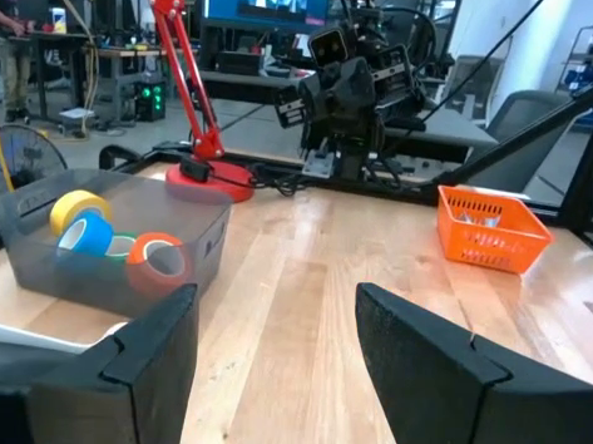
How far left or right should I steer the arm to line up with the yellow tape roll at pixel column 77, row 202? Measure in cm.

Left 17.9 cm

Need the left-right offset of the orange tape roll at pixel column 157, row 261 wrt the fingertips. Measure in cm.

Left 7.4 cm

Along the tool's pointing axis, how far past the tip is the yellow tape roll at pixel column 77, row 202? Measure in cm.

About 30.9 cm

how far is the orange tape roll at pixel column 157, row 261 in front of gripper along the direction its pointing
Measure in cm.

About 19.6 cm

